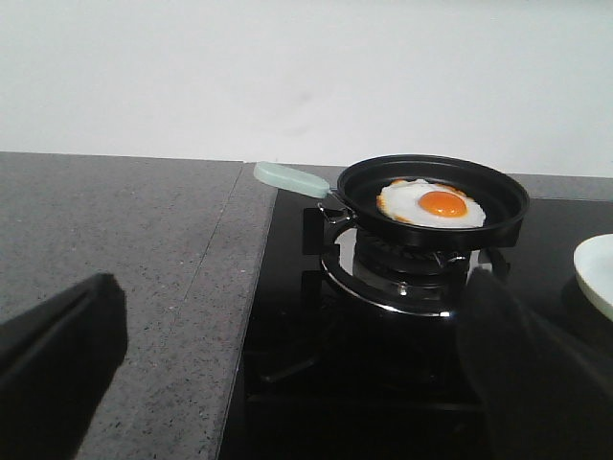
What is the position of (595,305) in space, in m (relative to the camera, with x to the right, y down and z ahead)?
(0.241, 0.081, 0.397)

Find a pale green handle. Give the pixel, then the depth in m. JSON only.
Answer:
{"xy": [287, 178], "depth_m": 0.372}

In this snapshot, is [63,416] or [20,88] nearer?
[63,416]

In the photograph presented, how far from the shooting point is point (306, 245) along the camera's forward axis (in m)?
0.449

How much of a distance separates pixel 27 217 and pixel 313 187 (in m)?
0.366

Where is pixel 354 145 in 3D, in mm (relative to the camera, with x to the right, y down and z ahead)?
(72, -96, 711)

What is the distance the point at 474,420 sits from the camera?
0.998ft

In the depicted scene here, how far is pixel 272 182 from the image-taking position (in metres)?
0.370

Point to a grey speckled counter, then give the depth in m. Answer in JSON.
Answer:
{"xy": [115, 248], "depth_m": 0.488}

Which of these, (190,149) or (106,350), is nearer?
(106,350)

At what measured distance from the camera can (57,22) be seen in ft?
2.093

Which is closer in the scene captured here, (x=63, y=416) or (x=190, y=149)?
(x=63, y=416)

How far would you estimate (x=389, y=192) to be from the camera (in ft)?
1.480

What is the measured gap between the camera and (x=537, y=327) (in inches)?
3.29

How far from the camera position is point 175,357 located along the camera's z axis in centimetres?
35.1

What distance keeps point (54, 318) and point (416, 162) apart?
457 millimetres

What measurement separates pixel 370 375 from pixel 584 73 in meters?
0.556

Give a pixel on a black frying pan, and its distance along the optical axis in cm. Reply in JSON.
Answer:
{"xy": [433, 200], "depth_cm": 42.5}

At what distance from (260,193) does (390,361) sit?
0.332 m

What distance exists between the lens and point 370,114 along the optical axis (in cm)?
68.9
